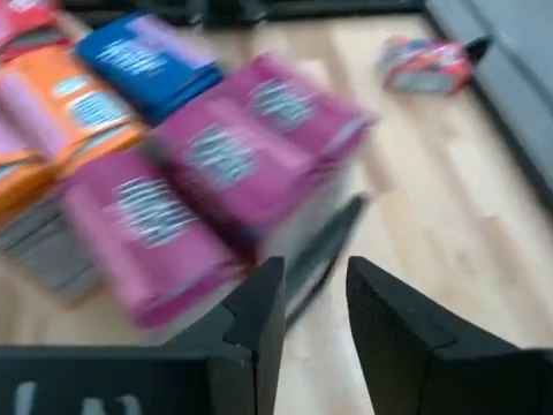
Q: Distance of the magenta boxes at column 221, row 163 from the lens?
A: approximately 16.0 centimetres
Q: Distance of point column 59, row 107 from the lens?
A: approximately 16.9 centimetres
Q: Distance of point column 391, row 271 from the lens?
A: approximately 43.6 centimetres
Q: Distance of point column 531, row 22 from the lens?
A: approximately 231.7 centimetres
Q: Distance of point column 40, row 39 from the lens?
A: approximately 19.8 centimetres
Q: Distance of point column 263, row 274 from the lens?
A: approximately 9.0 centimetres
